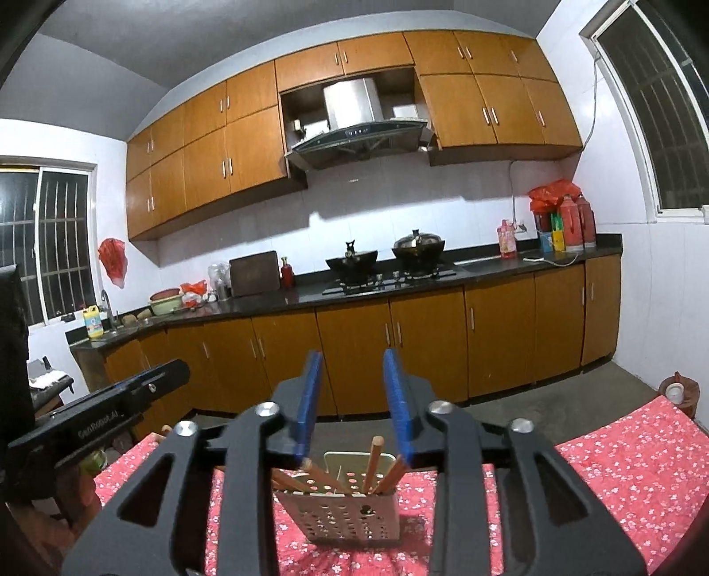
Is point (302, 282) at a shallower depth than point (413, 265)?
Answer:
no
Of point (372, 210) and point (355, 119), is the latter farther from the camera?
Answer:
no
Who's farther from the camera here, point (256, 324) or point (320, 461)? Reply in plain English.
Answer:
Point (256, 324) is the more distant one.
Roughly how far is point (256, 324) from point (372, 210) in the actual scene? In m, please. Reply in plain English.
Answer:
It's about 1.06 m.
